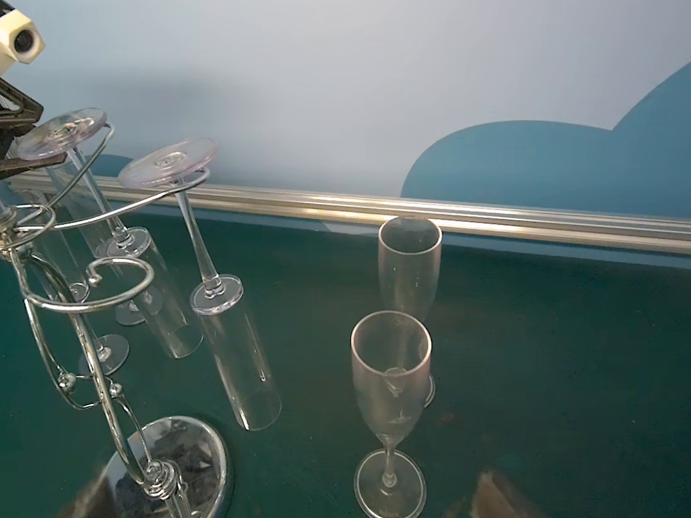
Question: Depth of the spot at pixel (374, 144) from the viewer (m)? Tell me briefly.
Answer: Estimated at 0.63 meters.

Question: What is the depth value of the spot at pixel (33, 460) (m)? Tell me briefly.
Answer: About 0.46 meters.

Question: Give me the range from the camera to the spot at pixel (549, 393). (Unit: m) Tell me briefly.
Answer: 0.51 meters, roughly.

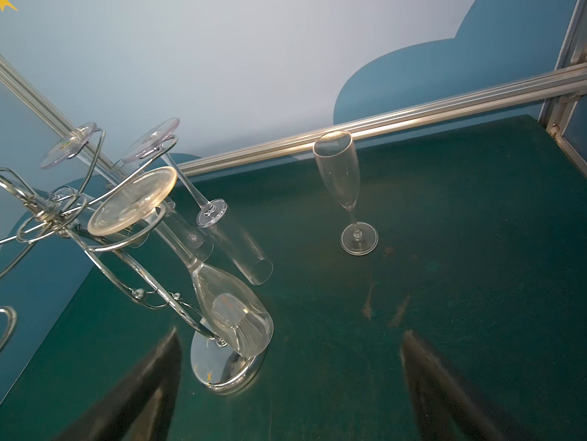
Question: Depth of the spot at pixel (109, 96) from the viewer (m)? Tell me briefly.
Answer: Estimated at 0.62 meters.

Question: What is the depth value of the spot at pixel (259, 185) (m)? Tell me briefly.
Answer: About 0.67 meters.

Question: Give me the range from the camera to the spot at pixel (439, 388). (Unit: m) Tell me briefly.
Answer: 0.07 meters, roughly.

